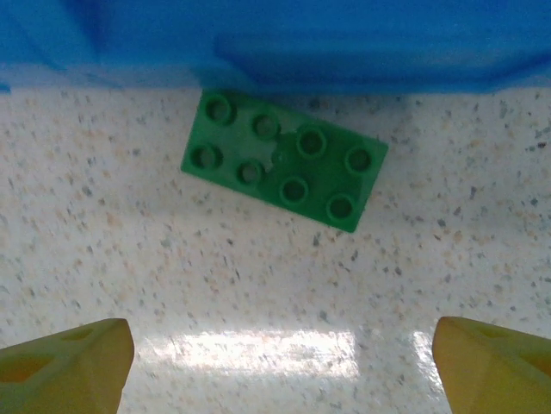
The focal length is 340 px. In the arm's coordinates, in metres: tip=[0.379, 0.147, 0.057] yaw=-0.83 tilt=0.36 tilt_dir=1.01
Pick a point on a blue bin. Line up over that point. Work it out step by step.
Blue bin: pixel (344, 44)
Spot straight below the gripper: (292, 283)
Error right in the image ≈ 0.016 m
Error up in the image ≈ 0.071 m
Image right, in the arm's axes = (cos(yaw), sin(yaw)) = (cos(-0.83), sin(-0.83)) = (0.675, -0.738)
Image up, in the arm's axes = (-sin(yaw), cos(yaw)) = (0.738, 0.675)
Move = error right · image right + error up · image up = 0.016 · (0.675, -0.738) + 0.071 · (0.738, 0.675) = (0.063, 0.036) m
New position = tip + move = (0.379, 0.147) + (0.063, 0.036) = (0.442, 0.183) m
Distance to move = √(0.063² + 0.036²) = 0.073 m
Already lined up (within 0.02 m)? 0.073 ≥ 0.02, so no
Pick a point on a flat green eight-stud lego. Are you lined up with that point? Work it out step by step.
Flat green eight-stud lego: pixel (284, 171)
Spot straight below the gripper: (292, 283)
Error right in the image ≈ -0.001 m
Error up in the image ≈ 0.045 m
Image right, in the arm's axes = (cos(yaw), sin(yaw)) = (cos(-0.83), sin(-0.83)) = (0.675, -0.738)
Image up, in the arm's axes = (-sin(yaw), cos(yaw)) = (0.738, 0.675)
Move = error right · image right + error up · image up = -0.001 · (0.675, -0.738) + 0.045 · (0.738, 0.675) = (0.033, 0.031) m
New position = tip + move = (0.379, 0.147) + (0.033, 0.031) = (0.412, 0.178) m
Distance to move = √(0.033² + 0.031²) = 0.045 m
Lined up (within 0.02 m)? 0.045 ≥ 0.02, so no
